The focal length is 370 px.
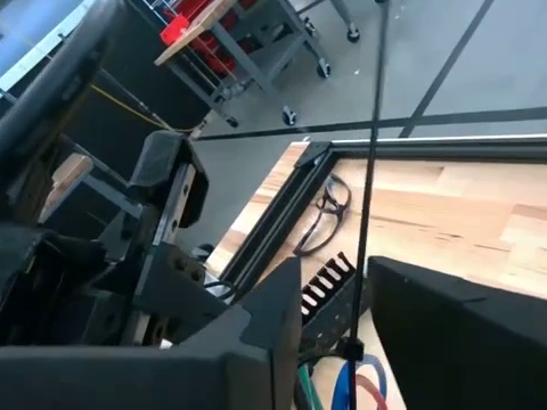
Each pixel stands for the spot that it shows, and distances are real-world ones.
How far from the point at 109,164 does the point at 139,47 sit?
1334 mm

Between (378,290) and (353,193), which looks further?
(353,193)

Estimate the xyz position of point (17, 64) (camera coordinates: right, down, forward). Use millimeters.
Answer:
(-2589, -1429, 3917)

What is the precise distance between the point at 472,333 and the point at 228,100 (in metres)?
4.656

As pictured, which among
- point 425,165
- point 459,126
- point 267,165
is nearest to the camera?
point 425,165

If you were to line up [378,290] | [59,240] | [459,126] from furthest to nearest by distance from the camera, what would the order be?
[459,126] → [59,240] → [378,290]

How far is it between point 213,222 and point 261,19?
1989 millimetres

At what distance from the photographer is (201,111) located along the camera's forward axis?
14.950 feet

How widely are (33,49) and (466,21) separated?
4071 mm

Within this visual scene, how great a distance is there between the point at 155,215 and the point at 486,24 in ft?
8.266

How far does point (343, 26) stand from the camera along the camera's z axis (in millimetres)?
3568

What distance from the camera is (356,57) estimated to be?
9.878 ft

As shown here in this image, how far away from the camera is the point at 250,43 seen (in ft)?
12.302

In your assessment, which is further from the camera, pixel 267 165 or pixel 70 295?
pixel 267 165

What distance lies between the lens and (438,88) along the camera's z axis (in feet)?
6.556

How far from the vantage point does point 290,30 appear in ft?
11.060

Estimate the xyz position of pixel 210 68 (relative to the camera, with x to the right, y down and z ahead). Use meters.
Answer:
(-0.701, -1.527, 4.204)

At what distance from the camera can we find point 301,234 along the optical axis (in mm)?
570

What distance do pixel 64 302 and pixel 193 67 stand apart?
433.7 centimetres

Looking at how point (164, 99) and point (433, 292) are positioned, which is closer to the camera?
point (433, 292)

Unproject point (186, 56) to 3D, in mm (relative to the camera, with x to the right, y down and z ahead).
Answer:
(-934, -1606, 4061)

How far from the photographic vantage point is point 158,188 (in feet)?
0.586

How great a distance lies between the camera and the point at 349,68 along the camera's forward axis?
9.703 ft
